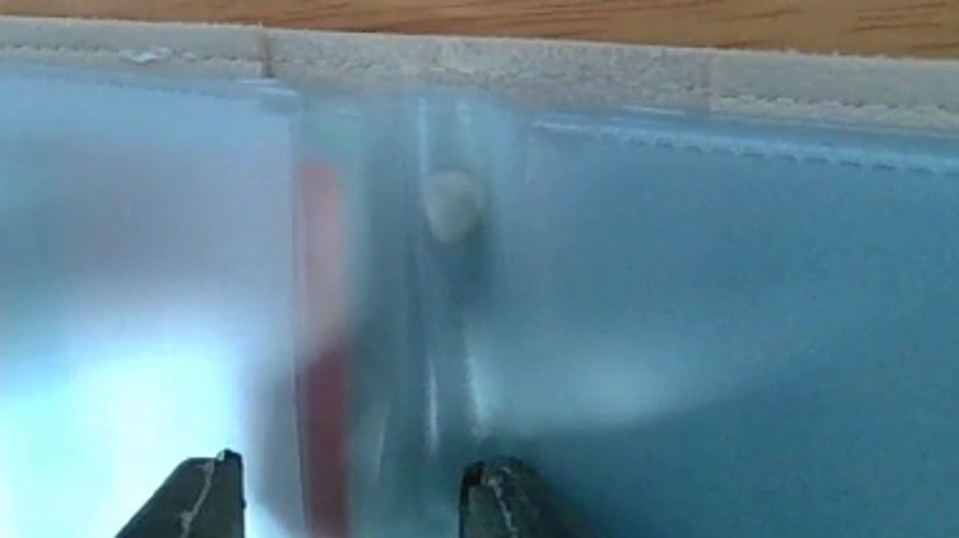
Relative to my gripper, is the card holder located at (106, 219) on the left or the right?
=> left
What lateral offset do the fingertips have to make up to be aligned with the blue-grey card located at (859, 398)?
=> 3.9 cm right
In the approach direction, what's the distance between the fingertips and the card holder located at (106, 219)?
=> 2.9 cm
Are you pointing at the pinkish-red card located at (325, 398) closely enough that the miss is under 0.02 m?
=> yes
